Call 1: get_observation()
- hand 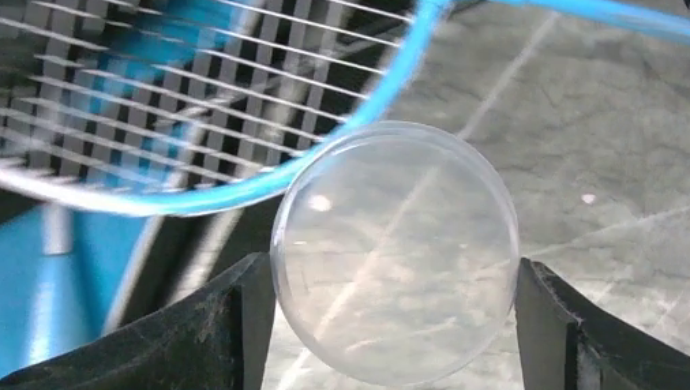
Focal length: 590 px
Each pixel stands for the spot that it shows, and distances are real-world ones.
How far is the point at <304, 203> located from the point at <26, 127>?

12.5 cm.

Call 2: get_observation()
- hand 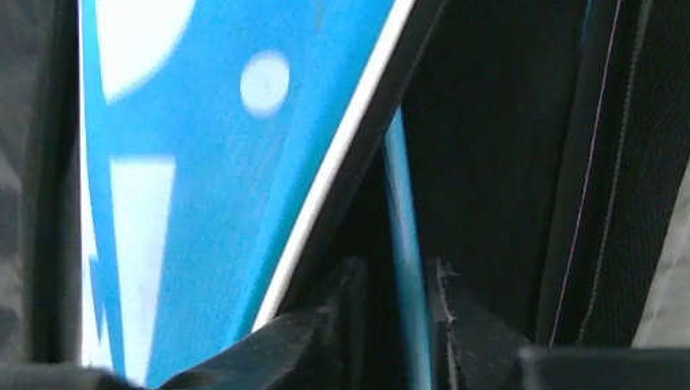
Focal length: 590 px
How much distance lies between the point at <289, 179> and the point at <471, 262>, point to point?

6.1 cm.

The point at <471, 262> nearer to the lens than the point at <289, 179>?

No.

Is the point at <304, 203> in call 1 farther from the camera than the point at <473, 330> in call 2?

Yes.

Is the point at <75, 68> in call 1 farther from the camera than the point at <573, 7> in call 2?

Yes.

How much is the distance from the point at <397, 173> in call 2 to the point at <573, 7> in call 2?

6.6 cm.

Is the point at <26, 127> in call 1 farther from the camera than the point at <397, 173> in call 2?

Yes.

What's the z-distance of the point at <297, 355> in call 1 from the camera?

23.9 cm.

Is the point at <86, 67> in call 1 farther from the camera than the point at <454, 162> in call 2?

Yes.

